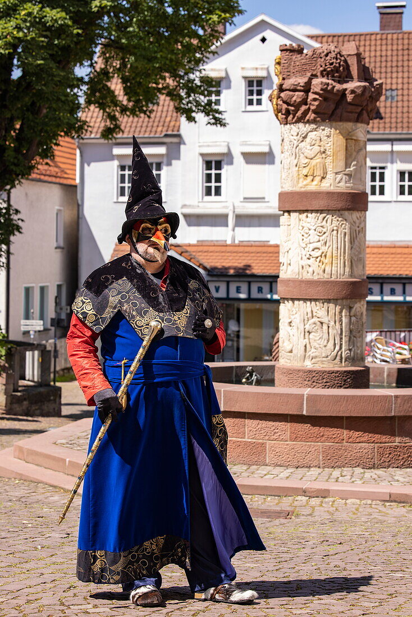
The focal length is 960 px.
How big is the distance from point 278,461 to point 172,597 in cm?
504

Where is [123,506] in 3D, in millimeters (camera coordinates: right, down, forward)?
(-427, 1028, 4980)

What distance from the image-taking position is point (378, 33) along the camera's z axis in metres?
34.8

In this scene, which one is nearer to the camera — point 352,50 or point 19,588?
point 19,588

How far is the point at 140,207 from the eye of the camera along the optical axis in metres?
5.47

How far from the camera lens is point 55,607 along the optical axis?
4820mm

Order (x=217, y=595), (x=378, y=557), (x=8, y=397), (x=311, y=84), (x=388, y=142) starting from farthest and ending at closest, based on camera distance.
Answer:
(x=388, y=142)
(x=8, y=397)
(x=311, y=84)
(x=378, y=557)
(x=217, y=595)

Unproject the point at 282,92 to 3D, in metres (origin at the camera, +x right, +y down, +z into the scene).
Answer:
(0.87, -2.46, 10.94)

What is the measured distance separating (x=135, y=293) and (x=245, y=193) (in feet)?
92.1

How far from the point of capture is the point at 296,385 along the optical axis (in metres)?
10.7

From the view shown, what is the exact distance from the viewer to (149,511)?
5.03 m

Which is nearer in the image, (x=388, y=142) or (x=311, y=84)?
(x=311, y=84)

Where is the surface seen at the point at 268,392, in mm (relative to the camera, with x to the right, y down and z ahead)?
(651, 872, 9961)

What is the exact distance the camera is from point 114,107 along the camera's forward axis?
23.7 meters

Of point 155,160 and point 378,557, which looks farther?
point 155,160

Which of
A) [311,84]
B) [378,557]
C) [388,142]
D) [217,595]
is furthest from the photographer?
[388,142]

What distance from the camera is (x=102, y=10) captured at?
19.8m

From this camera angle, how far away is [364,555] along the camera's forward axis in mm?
6441

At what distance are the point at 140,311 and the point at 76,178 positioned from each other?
32347mm

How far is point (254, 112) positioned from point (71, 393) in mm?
12274

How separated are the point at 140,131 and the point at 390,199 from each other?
354 inches

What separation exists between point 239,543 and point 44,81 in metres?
15.0

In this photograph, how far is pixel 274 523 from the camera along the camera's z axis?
25.8 feet
